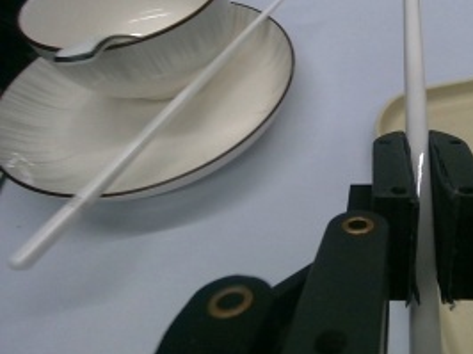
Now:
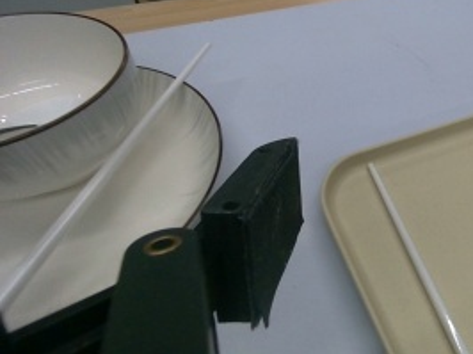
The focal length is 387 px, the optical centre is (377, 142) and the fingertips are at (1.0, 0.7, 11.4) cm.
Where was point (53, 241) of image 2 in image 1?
[152, 133]
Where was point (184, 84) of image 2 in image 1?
[268, 18]
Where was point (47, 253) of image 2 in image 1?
[147, 141]
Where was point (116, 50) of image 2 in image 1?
out of view
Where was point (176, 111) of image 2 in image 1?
[261, 42]
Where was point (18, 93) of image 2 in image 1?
[145, 19]
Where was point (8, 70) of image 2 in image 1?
out of view
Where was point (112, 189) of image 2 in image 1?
[204, 101]
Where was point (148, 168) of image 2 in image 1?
[232, 89]
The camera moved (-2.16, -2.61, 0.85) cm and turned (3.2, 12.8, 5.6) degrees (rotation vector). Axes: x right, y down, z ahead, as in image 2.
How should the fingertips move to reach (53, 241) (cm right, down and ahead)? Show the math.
Same point in image 1: (152, 133)
Lens distortion: small
Without the rotation = (152, 133) rotated by (-3.2, -12.8, -5.6) degrees = (17, 186)
Parallax in y = 186 - 241 = -55 px
Pixels from centre = 186 - 142 = 44 px
Depth = (focal length · move down - pixels from centre · move ahead) / parallax = (387 · (-2.61) - 44 · 0.85) / (-55) = (-1010.07 - 37.4) / (-55) = -1047.47 / (-55) = 19.0 cm
Right of the camera ≈ -16.1 cm
Down from the camera ≈ 5.0 cm
From the fingertips = (right, down, depth) - fingertips = (-16.1, 5.0, 19.0) - (1.0, 0.7, 11.4) = (-17.1, 4.3, 7.6) cm
Between the fingers? no
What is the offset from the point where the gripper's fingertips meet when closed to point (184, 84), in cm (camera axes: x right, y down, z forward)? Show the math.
Same point in image 1: (268, 18)
Lens distortion: small
Without the rotation = (268, 18) rotated by (-3.2, -12.8, -5.6) degrees = (157, 47)
Parallax in y = 47 - 84 = -37 px
Pixels from centre = 47 - 142 = -95 px
Depth = (focal length · move down - pixels from centre · move ahead) / parallax = (387 · (-2.61) - (-95) · 0.85) / (-37) = (-1010.07 - (-80.75)) / (-37) = -929.32 / (-37) = 25.1 cm
Right of the camera = (x - centre x) · depth / focal length = (184 - 377) · 25.1 / 387 = -12.5 cm
Down from the camera = (y - centre y) · depth / focal length = (84 - 142) · 25.1 / 387 = -3.8 cm
From the fingertips = (right, down, depth) - fingertips = (-12.5, -3.8, 25.1) - (1.0, 0.7, 11.4) = (-13.5, -4.5, 13.7) cm
Between the fingers? no
